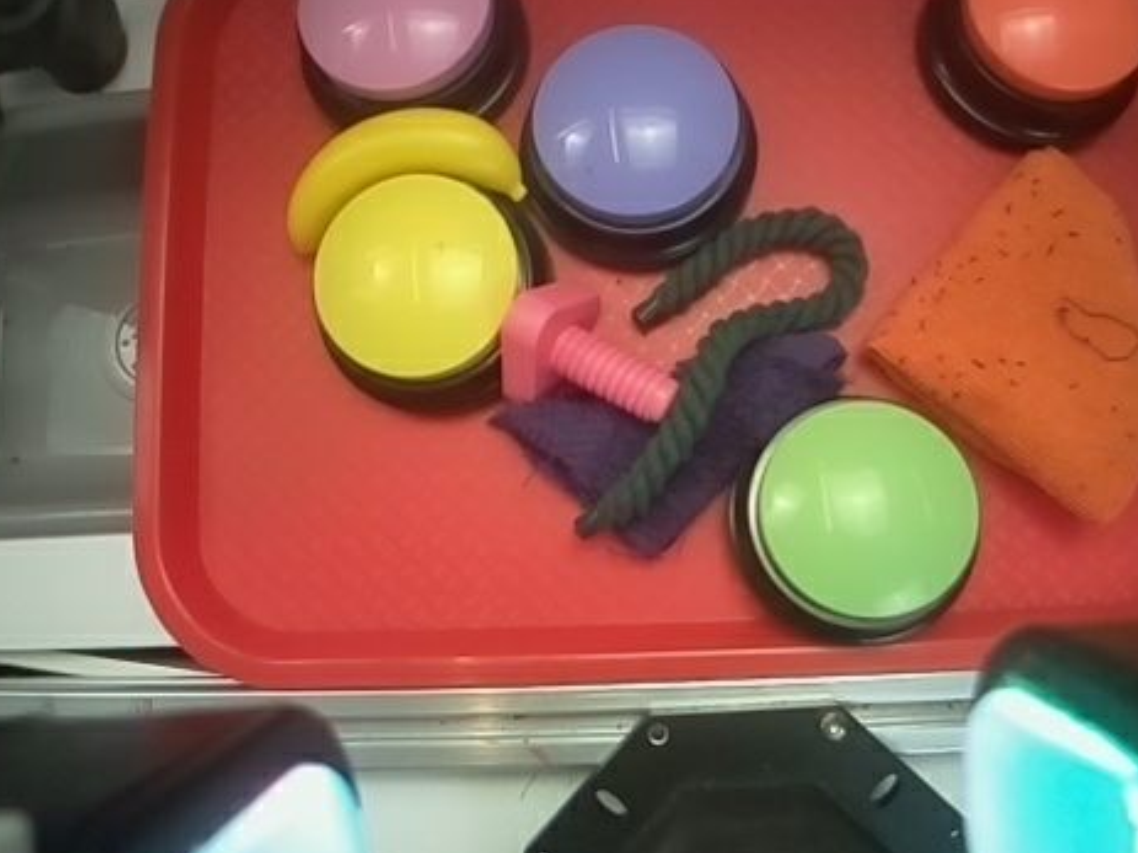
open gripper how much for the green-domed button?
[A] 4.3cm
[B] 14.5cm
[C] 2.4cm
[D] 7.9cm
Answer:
D
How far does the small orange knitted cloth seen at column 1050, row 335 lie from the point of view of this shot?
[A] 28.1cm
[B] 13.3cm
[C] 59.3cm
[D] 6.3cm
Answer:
A
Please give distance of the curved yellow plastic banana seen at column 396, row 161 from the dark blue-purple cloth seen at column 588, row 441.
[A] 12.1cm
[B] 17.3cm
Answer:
A
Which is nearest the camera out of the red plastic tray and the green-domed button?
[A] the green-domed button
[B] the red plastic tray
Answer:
A
